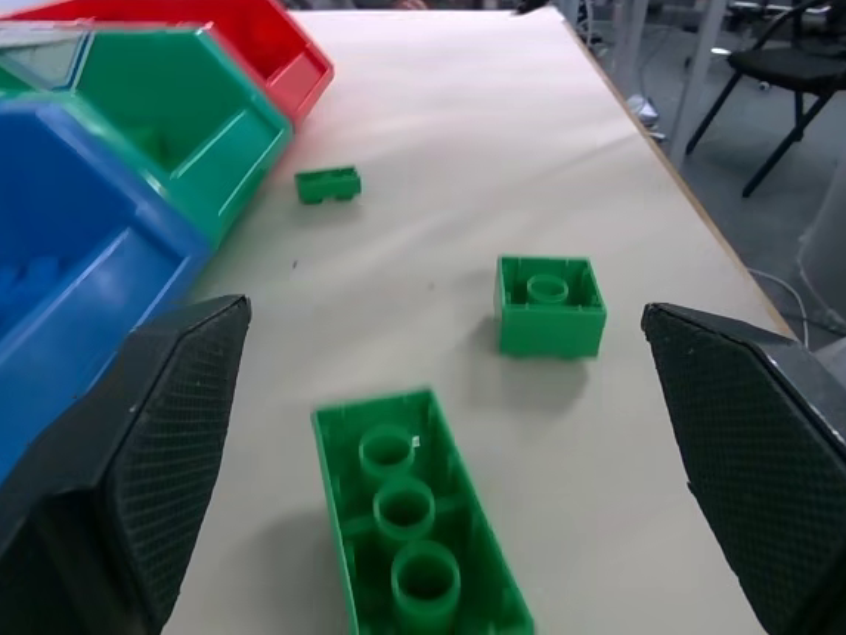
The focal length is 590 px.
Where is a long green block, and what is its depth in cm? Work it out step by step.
Location: (425, 569)
Edges: (336, 537), (481, 510)
Size in pixels = √((481 − 336)² + (537 − 510)²) = 147 px
Actual size ≈ 2.9 cm
Distance from the camera = focal length × actual size ÷ size in pixels = 590 × 2.9 ÷ 147 = 11.6 cm
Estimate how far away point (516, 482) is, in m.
0.151
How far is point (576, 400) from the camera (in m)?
0.176
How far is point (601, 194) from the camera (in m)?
0.286
